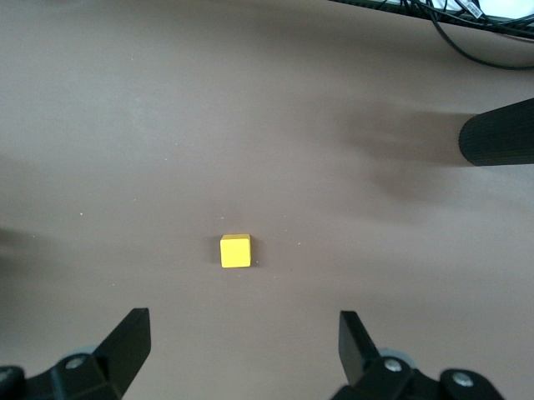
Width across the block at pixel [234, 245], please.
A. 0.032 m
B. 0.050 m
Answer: B
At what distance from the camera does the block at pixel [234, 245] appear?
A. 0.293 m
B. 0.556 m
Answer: B
